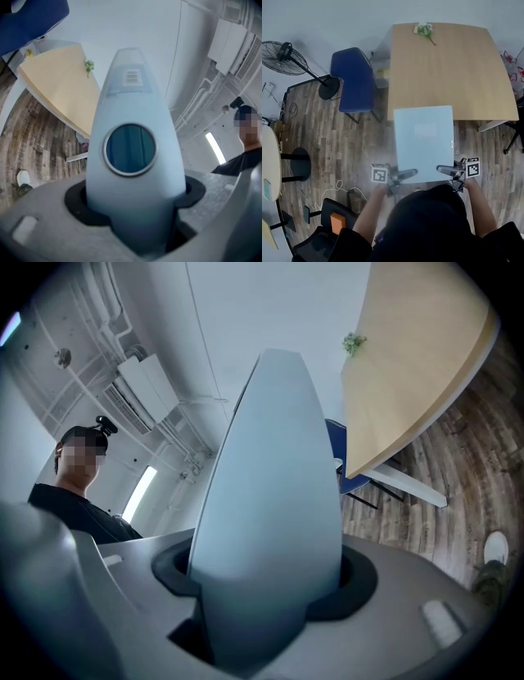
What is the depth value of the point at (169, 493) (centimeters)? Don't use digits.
Two hundred sixty-one centimetres
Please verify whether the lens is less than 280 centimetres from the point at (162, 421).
Yes
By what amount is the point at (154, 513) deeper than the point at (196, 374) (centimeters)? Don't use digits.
Ninety-four centimetres
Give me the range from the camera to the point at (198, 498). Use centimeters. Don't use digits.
Two hundred eighty-four centimetres
